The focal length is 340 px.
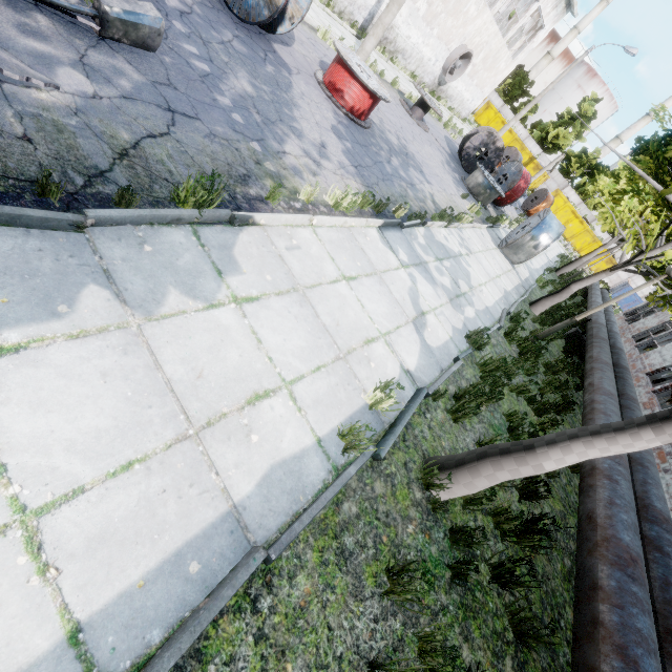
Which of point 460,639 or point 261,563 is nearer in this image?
point 261,563

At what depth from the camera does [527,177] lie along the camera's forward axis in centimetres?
1694

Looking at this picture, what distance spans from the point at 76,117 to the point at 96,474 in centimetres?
347

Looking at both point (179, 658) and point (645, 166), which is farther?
point (645, 166)

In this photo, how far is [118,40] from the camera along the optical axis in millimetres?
4328

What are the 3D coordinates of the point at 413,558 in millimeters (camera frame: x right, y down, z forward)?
(753, 2167, 3279)

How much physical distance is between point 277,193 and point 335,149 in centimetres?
357

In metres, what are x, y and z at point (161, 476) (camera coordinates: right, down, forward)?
(-1.19, 0.96, 2.29)

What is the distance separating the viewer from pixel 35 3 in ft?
12.4

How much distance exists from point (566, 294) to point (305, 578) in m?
12.0

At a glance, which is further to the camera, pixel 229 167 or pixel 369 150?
pixel 369 150

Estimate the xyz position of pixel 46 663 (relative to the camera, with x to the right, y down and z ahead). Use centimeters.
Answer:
(-139, 157, 161)

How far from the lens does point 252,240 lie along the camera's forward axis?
411cm

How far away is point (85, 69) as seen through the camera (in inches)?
148

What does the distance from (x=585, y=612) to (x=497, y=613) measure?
3.10 ft

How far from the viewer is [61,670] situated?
5.35 ft

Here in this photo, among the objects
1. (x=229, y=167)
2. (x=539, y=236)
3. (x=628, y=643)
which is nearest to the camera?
(x=628, y=643)

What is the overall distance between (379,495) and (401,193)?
7.75 meters

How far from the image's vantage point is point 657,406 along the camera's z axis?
1141cm

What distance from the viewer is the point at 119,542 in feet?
6.53

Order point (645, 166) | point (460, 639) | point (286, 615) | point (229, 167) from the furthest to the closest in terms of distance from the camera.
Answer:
point (645, 166), point (229, 167), point (460, 639), point (286, 615)

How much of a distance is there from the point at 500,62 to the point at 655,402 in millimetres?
28736

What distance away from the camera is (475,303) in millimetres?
8195
